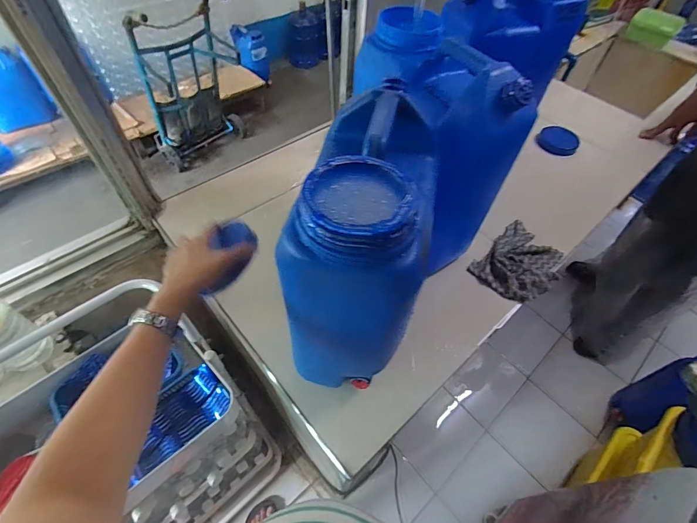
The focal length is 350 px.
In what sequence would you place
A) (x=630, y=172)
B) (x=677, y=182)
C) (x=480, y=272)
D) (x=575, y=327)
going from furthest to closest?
1. (x=575, y=327)
2. (x=677, y=182)
3. (x=630, y=172)
4. (x=480, y=272)

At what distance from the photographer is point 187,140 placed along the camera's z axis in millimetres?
2519

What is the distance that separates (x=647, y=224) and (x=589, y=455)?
3.313 ft

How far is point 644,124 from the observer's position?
1256mm

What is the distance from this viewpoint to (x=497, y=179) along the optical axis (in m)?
0.670

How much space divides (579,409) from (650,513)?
4.095 ft

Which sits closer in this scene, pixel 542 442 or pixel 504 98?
pixel 504 98

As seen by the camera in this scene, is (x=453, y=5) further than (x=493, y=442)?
No

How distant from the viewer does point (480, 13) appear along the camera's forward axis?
787 mm

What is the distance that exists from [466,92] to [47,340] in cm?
96.1

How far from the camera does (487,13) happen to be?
2.563 ft

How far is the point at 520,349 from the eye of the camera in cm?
213.0

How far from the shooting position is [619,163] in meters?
1.300

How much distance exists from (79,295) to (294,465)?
0.932 metres

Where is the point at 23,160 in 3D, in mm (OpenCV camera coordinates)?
(-1903, -593, 2077)

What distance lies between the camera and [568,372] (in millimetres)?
1771

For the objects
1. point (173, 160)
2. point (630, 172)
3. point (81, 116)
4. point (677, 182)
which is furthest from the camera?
point (173, 160)

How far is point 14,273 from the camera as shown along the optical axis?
797mm

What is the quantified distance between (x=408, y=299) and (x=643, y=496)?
0.702m

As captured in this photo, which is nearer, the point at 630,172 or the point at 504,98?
the point at 504,98

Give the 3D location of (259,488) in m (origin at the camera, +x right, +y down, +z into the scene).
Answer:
(-0.302, 0.766, 1.196)

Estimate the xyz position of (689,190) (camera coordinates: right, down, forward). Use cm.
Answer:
(131.2, -27.2, 136.2)

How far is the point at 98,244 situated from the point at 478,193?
35.77 inches
